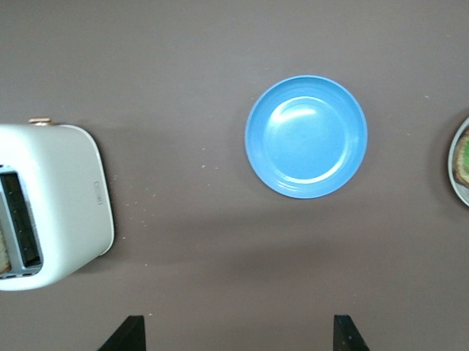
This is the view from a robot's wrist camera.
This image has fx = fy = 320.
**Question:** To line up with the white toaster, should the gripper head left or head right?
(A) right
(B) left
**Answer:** B

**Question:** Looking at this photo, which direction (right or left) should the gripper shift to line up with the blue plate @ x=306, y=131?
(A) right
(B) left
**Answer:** A

